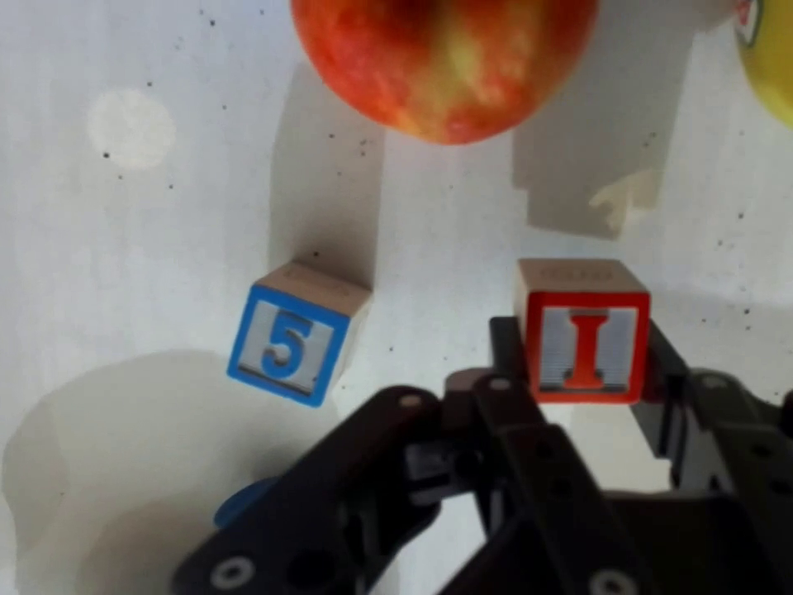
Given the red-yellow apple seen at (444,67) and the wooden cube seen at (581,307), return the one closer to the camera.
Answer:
the red-yellow apple
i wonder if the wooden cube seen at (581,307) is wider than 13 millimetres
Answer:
yes
